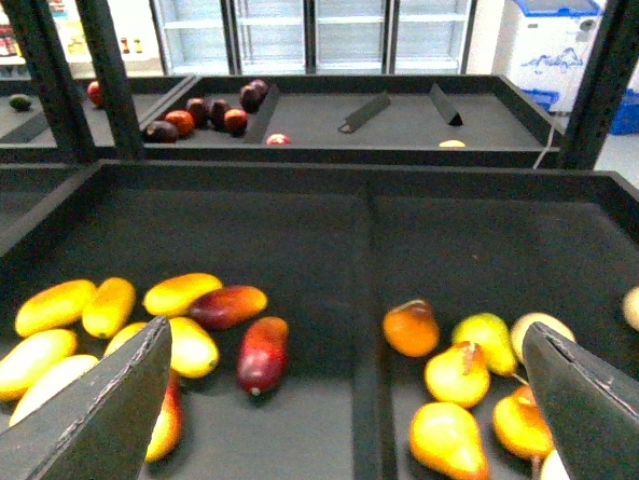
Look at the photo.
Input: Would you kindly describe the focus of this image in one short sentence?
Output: The image looks somewhat soft, with fine details blurred.
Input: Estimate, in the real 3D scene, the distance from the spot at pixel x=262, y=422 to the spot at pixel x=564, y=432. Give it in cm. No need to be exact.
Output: 48 centimeters
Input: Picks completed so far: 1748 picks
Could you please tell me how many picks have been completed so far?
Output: 1748 picks
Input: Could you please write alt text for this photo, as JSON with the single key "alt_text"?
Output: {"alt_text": "Yellow, orange and red produce-like items on a dark, divided surface, with gripper fingers at the lower edges."}
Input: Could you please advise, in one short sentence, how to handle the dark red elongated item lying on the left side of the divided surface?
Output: Grip it gently around its middle so that it isn't bruised or dropped.
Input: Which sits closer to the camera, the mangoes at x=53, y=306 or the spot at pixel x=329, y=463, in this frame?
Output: The spot at pixel x=329, y=463
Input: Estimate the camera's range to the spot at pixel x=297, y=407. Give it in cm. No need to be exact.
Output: 53 centimeters
